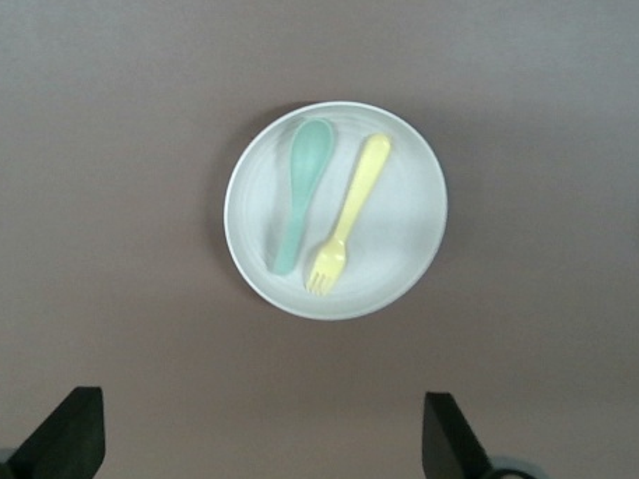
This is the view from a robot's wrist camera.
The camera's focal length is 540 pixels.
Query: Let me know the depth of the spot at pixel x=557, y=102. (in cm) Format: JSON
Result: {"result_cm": 51.0}
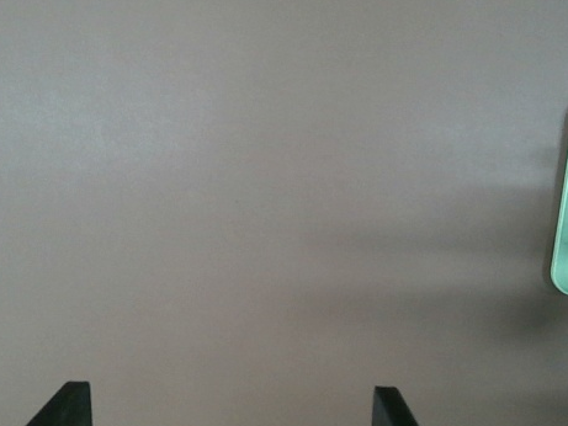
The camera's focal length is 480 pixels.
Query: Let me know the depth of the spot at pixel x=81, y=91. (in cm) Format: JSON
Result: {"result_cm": 59.2}
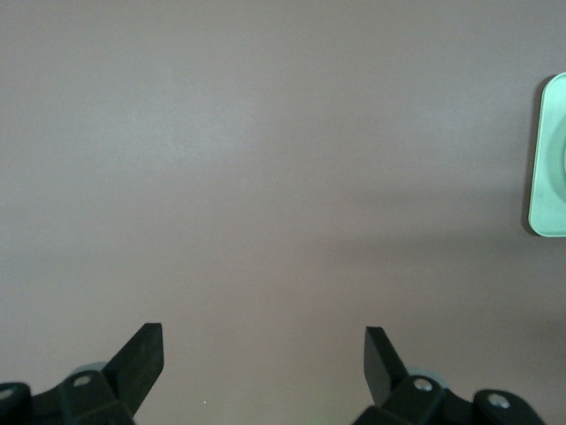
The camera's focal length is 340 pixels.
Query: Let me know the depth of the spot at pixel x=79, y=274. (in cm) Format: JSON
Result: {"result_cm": 61.8}
